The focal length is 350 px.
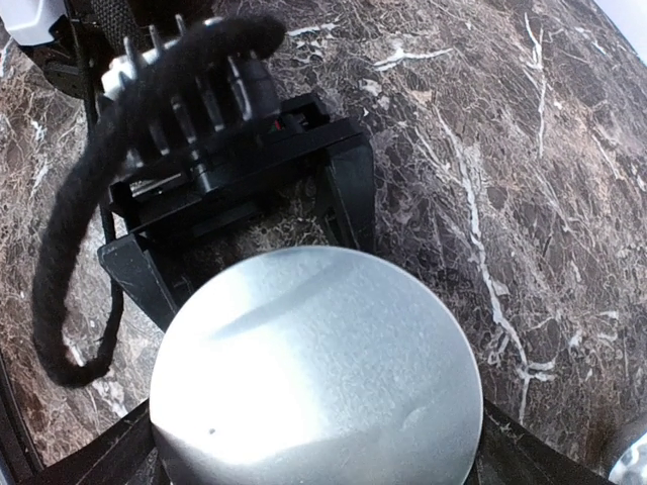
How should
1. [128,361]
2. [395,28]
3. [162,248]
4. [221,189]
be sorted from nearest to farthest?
[221,189]
[162,248]
[128,361]
[395,28]

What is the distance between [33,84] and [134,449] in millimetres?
329

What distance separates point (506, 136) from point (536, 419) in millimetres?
194

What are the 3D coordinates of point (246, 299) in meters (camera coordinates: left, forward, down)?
(0.017, 0.084, 0.014)

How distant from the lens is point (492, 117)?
0.215m

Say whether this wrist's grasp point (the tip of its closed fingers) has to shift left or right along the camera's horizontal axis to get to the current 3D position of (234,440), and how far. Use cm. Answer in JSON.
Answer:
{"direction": "left", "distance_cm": 2.0}

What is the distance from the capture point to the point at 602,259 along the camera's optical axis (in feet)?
0.639

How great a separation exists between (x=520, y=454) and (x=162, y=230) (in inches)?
6.00

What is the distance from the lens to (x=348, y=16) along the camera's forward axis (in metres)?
0.233

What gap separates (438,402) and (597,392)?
8.41 inches

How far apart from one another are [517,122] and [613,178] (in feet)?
0.340

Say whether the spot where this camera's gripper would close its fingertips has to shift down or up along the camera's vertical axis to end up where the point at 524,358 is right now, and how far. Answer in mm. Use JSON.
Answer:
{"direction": "down", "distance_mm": 20}

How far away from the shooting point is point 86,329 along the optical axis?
7.21 inches

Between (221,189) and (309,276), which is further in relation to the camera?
(221,189)

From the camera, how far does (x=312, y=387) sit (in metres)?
0.077

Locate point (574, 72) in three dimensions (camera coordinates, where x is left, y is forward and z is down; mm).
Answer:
(-241, 230, -158)

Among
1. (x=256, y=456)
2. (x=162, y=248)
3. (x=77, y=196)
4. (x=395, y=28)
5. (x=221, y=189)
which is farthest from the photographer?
(x=395, y=28)

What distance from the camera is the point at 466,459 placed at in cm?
7.0

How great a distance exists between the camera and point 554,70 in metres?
0.229

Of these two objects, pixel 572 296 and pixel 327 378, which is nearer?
pixel 327 378

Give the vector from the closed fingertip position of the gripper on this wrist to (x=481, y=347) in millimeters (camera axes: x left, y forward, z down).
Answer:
(-99, 90, 10)

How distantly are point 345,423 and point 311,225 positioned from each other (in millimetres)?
135

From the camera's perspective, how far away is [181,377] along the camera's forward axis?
0.257 feet

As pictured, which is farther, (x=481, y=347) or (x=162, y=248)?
(x=481, y=347)

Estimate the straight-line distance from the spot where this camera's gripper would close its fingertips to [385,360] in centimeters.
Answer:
3.3

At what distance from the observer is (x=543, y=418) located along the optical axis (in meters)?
0.173

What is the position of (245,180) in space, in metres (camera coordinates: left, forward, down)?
(0.027, 0.131, -0.024)
